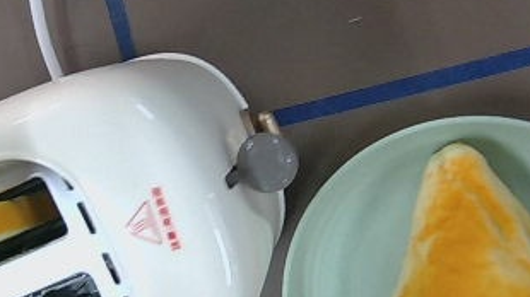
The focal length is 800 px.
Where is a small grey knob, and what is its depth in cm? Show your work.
Position in the image: (269, 164)
Endpoints: (236, 157), (298, 166)
Apparent span = √((298 − 236)² + (166 − 157)²) = 63 px
Actual span ≈ 2.5 cm
Distance from the camera = focal length × actual span ÷ apparent span = 800 × 2.5 ÷ 63 = 31.7 cm
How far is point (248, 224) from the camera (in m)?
0.318
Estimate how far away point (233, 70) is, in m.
0.443
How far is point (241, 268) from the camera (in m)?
0.304
